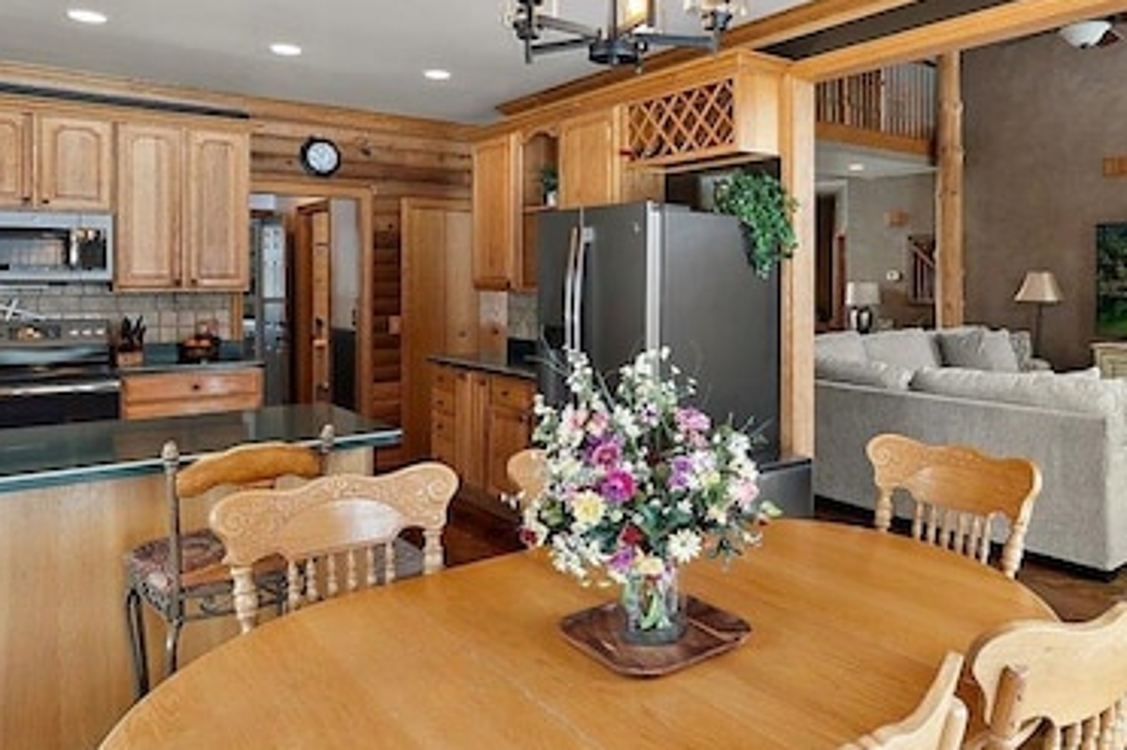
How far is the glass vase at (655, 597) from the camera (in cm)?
149.4
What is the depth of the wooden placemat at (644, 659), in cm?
150.0
